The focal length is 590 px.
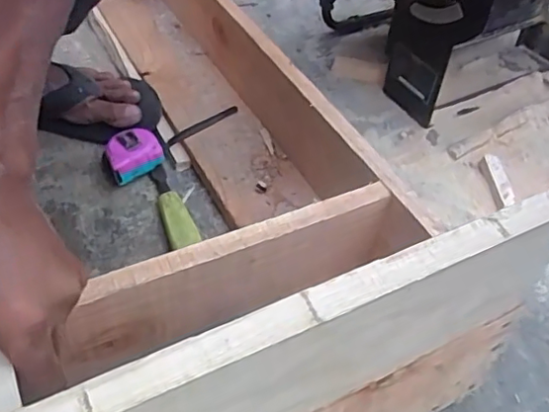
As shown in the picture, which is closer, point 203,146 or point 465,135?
point 203,146

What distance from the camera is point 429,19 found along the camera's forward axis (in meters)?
0.669

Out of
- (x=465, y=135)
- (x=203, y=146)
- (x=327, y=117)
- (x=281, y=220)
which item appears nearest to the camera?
(x=281, y=220)

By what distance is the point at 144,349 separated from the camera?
487 mm

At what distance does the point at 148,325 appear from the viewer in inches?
18.44

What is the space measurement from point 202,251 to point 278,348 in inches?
7.36

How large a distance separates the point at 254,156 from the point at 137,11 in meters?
0.351

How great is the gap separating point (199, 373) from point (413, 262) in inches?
4.76

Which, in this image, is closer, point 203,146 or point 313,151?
point 313,151

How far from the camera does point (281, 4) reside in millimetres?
958

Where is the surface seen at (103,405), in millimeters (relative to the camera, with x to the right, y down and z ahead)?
(-68, 79, 239)

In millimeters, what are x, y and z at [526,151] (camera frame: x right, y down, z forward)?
(323, -70, 736)

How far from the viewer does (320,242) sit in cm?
50.8

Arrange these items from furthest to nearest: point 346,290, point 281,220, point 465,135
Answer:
point 465,135, point 281,220, point 346,290

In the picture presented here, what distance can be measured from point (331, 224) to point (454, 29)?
31.1 cm

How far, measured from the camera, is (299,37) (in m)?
0.885

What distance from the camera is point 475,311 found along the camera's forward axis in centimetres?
38.3

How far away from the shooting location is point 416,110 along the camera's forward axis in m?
0.759

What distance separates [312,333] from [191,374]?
5.9 cm

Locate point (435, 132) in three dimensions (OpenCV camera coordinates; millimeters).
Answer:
(211, -96, 755)

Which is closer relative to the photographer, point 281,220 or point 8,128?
point 8,128

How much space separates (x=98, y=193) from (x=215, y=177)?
12.5 cm

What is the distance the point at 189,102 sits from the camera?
2.363 feet
